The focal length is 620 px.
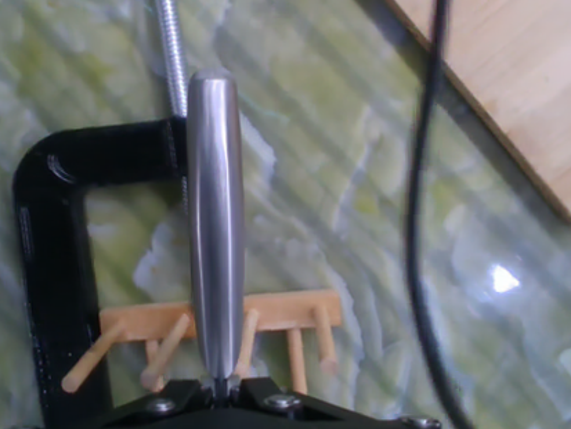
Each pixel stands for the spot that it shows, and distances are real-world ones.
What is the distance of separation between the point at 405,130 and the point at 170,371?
0.219m

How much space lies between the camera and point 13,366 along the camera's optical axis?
416mm

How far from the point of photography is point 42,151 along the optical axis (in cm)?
38.3

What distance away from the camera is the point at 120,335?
0.391m

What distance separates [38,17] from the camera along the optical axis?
389mm

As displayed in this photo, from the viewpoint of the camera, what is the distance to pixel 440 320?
0.412 meters

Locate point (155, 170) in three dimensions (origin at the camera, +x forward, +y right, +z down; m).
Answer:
(0.378, -0.080, -0.027)

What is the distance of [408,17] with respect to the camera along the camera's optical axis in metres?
0.375

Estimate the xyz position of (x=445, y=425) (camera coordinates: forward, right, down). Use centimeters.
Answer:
(42.0, 10.4, 13.7)

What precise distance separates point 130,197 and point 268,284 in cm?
10.7

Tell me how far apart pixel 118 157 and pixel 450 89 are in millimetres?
208

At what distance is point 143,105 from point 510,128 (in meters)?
0.224

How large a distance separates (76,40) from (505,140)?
0.273 m

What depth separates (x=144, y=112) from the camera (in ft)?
1.300

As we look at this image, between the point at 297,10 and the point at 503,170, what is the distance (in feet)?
0.529

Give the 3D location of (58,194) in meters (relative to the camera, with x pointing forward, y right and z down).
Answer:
(0.386, -0.144, -0.013)

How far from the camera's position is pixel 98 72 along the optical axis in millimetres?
393

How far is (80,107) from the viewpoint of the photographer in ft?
1.298
